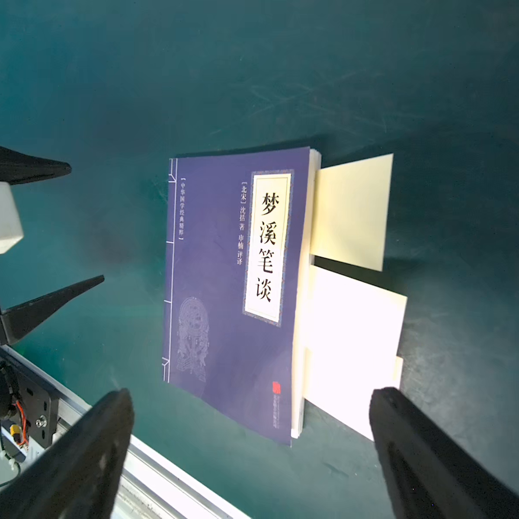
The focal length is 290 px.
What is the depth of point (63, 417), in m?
0.350
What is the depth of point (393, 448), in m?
0.089
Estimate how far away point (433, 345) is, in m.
0.173
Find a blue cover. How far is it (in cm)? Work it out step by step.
Pixel: (225, 359)
Opposite edges: (222, 412), (240, 154)
Apparent span = sqrt((240 - 222)**2 + (412 - 154)**2) = 259 px
Actual span ~ 19.5 cm
Depth = focal length * actual span / apparent span = 290 * 19.5 / 259 = 21.8 cm
